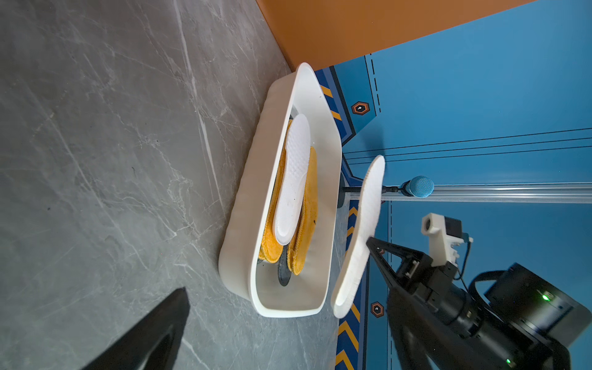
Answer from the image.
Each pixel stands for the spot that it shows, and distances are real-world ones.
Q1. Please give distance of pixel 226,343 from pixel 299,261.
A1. ~15.3 centimetres

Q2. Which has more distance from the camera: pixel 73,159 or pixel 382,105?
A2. Pixel 382,105

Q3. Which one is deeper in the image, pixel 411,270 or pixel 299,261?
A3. Pixel 299,261

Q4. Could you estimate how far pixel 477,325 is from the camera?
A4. ~26.7 centimetres

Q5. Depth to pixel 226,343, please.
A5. ~26.9 centimetres

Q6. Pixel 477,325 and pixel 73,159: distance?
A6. ~45.7 centimetres

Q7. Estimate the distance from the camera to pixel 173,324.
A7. ~8.1 centimetres

